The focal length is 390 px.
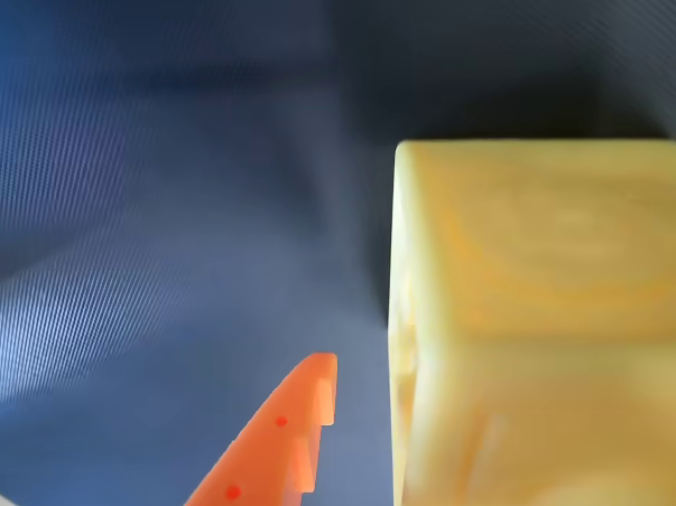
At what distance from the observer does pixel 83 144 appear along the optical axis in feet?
0.511

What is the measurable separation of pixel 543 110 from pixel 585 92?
0.63 inches

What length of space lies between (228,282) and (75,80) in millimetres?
100

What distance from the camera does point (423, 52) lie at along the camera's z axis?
14.2cm

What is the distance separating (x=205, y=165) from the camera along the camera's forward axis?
160mm

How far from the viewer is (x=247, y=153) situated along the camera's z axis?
158 millimetres

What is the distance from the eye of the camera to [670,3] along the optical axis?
13.2 centimetres

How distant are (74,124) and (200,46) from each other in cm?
6.0

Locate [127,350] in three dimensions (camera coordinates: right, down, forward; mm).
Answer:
(-113, 53, 209)

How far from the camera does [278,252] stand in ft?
0.590

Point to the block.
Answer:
(543, 330)

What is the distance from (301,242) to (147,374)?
122mm

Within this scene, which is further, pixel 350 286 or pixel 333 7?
pixel 350 286

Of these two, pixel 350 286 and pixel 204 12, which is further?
pixel 350 286

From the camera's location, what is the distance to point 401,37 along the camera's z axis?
0.139 metres

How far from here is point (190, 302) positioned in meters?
0.193

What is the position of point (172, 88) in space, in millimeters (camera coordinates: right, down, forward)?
(-62, -61, 147)
